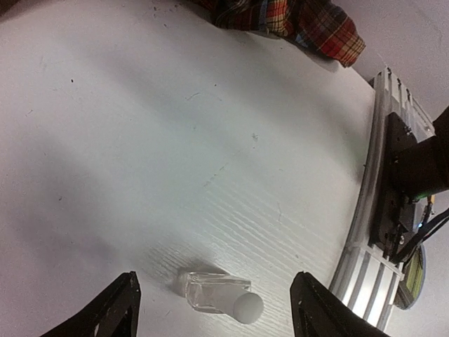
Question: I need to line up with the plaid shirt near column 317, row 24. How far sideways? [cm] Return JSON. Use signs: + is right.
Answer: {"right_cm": 11.9}

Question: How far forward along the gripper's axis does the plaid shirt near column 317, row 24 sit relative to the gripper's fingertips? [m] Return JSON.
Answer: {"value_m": 0.225}

